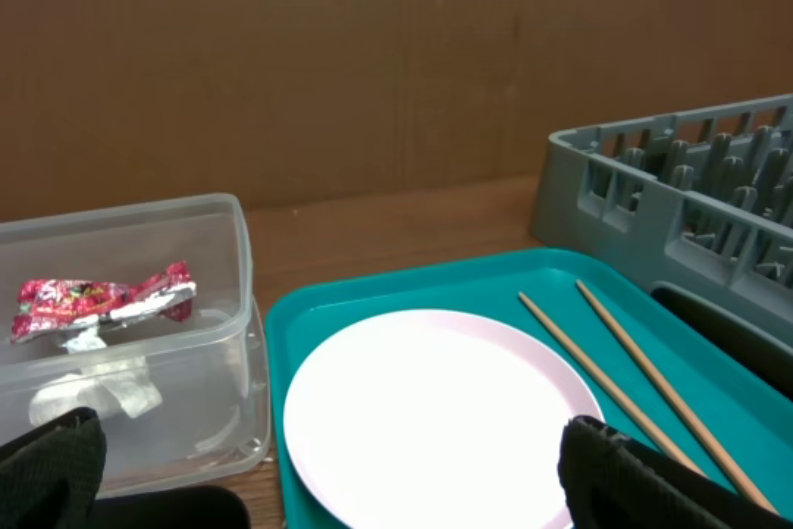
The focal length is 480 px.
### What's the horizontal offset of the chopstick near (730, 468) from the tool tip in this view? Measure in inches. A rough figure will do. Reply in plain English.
The off-center distance of the chopstick near (730, 468) from the gripper centerline is 8 inches to the right.

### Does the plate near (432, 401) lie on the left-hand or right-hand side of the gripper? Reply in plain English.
Measured against the claw, the plate near (432, 401) lies right.

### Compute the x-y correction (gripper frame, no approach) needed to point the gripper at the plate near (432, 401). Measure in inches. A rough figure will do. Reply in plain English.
To line the gripper up with the plate near (432, 401) in its own frame, it should move 3 inches to the right and 6 inches down.

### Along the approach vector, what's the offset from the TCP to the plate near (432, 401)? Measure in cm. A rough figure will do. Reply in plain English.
The along-axis distance from the fingertips to the plate near (432, 401) works out to 17 centimeters.

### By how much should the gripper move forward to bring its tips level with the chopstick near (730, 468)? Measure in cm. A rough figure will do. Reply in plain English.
Looking down the gripper's axis, the fingertips are behind the chopstick near (730, 468) by 11 centimeters.

